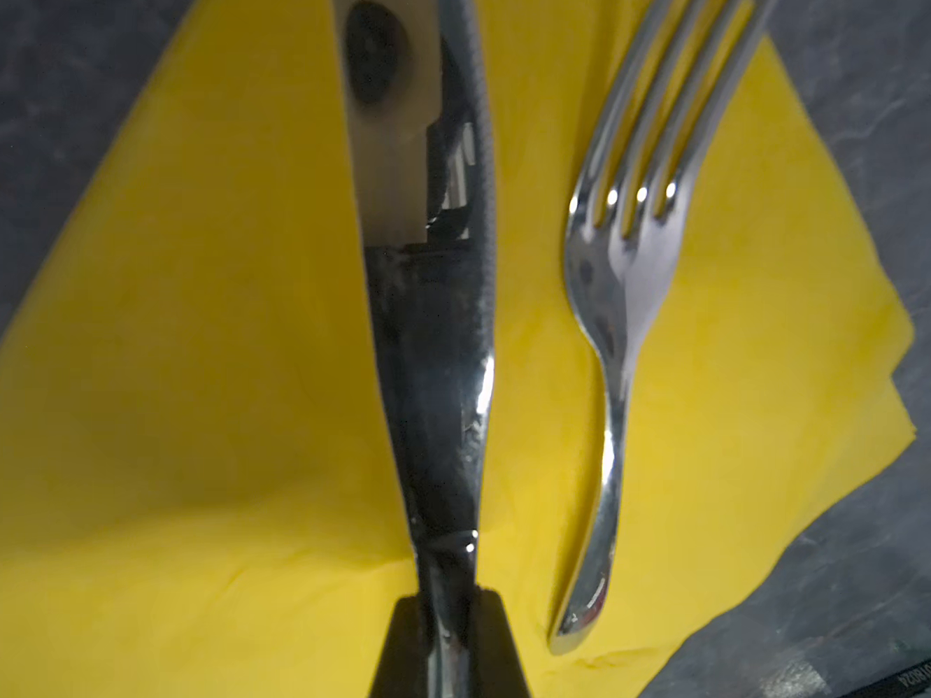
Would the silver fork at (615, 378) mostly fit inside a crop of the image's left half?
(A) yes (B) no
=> B
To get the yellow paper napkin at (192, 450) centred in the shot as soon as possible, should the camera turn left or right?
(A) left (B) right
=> A
